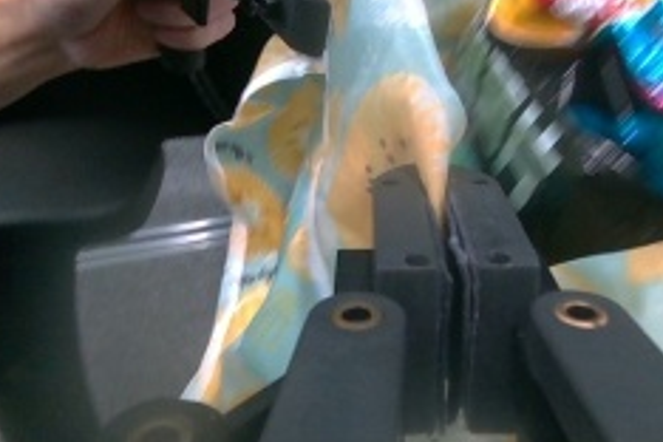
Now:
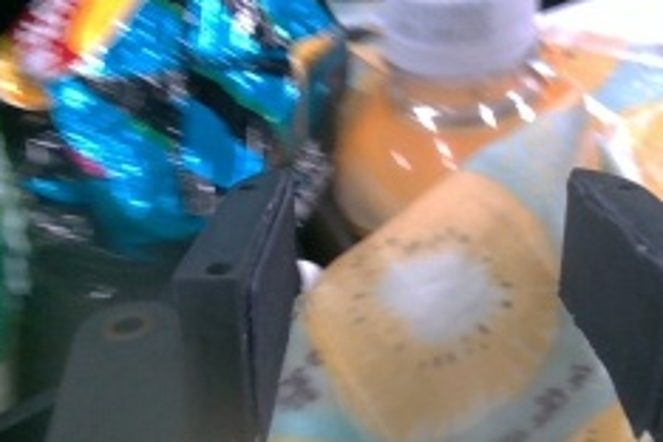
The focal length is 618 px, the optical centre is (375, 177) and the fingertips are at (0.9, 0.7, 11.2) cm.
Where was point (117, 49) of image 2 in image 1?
out of view
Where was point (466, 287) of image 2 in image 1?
out of view
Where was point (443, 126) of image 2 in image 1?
out of view
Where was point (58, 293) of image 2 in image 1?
[587, 215]
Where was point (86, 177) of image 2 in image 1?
out of view
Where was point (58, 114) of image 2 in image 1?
[625, 56]
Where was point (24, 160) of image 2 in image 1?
[555, 92]
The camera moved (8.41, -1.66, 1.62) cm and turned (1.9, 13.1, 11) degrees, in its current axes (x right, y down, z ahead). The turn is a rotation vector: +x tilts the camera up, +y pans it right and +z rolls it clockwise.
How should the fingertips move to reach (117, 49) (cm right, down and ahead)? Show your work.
Same point in image 1: out of view, so can't triangulate
Depth by eye ~ 13.6 cm
Right of the camera = (x - centre x) * depth / focal length = (117 - 375) * 13.6 / 618 = -5.7 cm
Down from the camera = (y - centre y) * depth / focal length = (49 - 177) * 13.6 / 618 = -2.8 cm
Offset = (right, down, depth) - fingertips = (-5.7, -2.8, 13.6) - (0.9, 0.7, 11.2) = (-6.6, -3.5, 2.4) cm
If I closed now, would that point be between the fingertips? no
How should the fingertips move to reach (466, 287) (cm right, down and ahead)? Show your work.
Same point in image 1: out of view, so can't triangulate
Depth by eye ~ 9.8 cm
Right of the camera = (x - centre x) * depth / focal length = (466 - 375) * 9.8 / 618 = 1.4 cm
Down from the camera = (y - centre y) * depth / focal length = (287 - 177) * 9.8 / 618 = 1.7 cm
Offset = (right, down, depth) - fingertips = (1.4, 1.7, 9.8) - (0.9, 0.7, 11.2) = (0.5, 1.0, -1.4) cm
If I closed now, would that point be between the fingertips? yes
